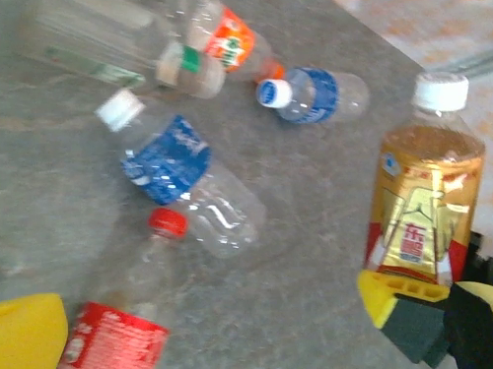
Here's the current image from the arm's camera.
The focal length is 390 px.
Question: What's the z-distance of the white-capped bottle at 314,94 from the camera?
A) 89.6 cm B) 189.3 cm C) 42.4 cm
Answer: C

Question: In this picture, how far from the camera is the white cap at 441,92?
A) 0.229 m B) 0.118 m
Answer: A

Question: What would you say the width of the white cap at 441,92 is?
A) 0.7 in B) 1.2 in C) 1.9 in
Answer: B

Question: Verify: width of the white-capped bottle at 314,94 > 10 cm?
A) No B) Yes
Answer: A

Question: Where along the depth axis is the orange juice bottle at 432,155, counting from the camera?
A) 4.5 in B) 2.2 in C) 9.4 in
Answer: C

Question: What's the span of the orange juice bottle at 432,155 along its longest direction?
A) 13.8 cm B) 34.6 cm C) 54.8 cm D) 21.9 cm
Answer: A

